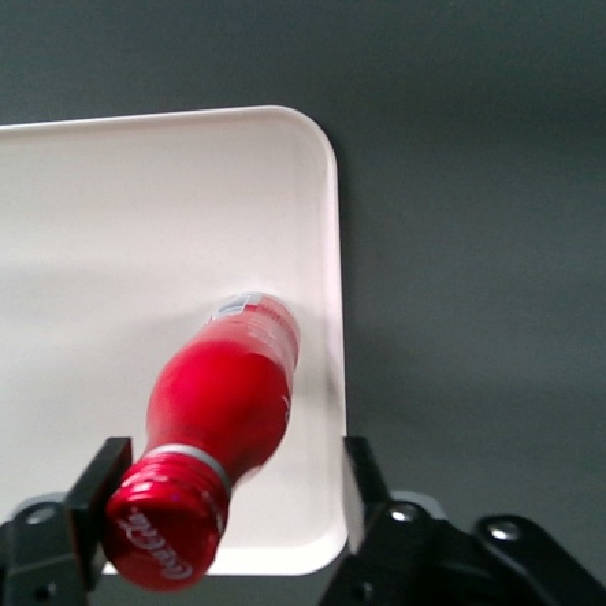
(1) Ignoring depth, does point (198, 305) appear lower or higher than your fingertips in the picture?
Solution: In the picture, point (198, 305) appears higher than the fingertips.
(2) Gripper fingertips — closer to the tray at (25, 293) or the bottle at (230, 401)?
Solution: The bottle is closer.
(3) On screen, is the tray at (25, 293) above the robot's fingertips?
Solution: Yes.
